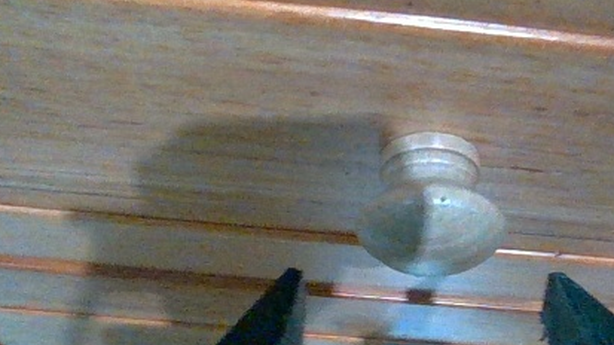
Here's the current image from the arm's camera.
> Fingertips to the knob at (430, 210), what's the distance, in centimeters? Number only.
1.9
